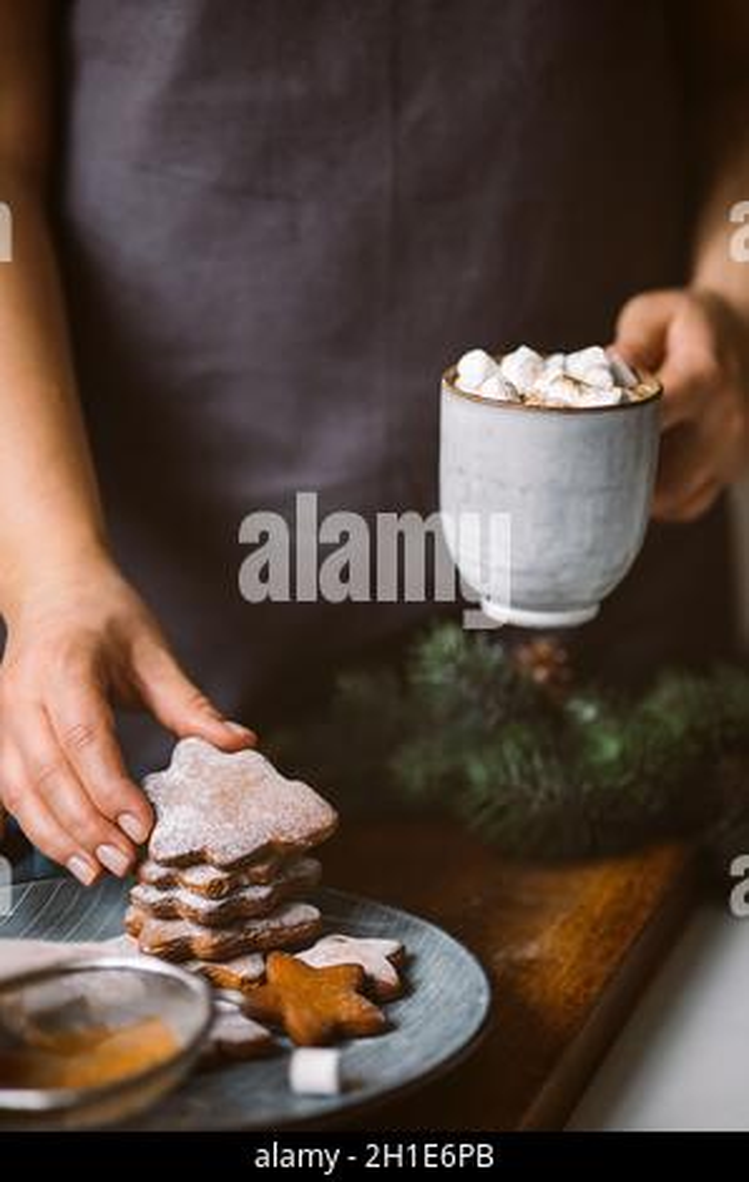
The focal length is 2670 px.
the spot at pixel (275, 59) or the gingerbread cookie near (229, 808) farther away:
The spot at pixel (275, 59)
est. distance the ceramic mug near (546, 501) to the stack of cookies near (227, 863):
0.6 feet
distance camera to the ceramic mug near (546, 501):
3.5 feet
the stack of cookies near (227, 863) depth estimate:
3.4 feet
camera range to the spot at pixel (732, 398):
4.1 feet
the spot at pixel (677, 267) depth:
4.4 feet
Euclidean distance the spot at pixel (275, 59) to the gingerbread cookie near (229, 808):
1.2 feet
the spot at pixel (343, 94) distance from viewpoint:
4.0 feet
